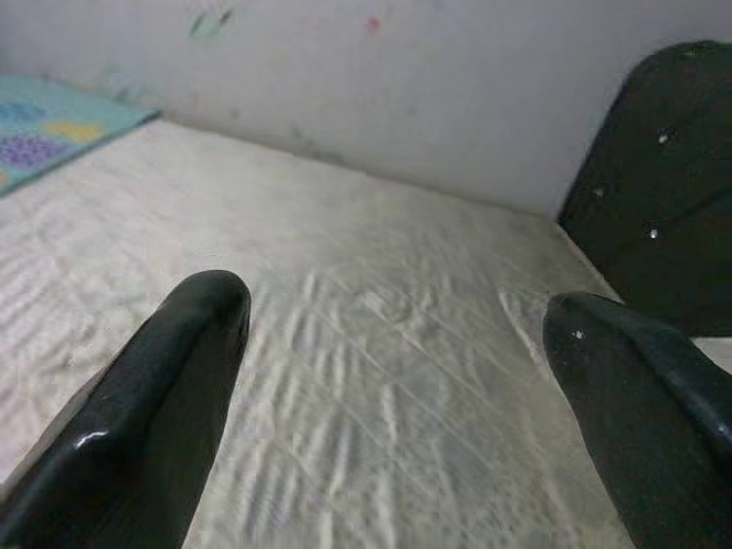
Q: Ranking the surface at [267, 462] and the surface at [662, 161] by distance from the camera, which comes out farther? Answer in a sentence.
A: The surface at [662, 161] is more distant.
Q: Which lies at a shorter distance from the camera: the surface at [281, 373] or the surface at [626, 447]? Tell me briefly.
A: Looks like the surface at [626, 447].
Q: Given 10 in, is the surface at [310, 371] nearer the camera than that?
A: No
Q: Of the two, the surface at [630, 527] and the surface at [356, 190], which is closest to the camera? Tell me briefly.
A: the surface at [630, 527]
